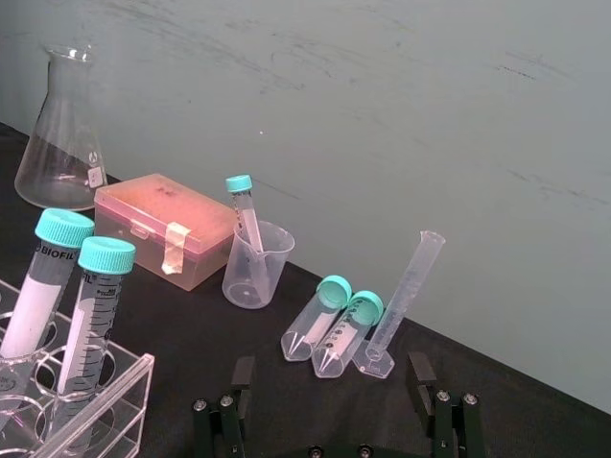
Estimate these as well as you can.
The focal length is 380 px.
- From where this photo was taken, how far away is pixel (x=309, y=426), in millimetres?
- about 262 mm
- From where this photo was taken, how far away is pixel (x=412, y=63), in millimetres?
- about 585 mm
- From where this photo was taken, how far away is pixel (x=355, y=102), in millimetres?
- about 633 mm
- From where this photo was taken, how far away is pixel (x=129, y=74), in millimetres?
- about 764 mm
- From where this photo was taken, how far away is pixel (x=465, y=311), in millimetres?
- about 683 mm
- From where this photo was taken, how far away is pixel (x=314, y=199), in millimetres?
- about 715 mm
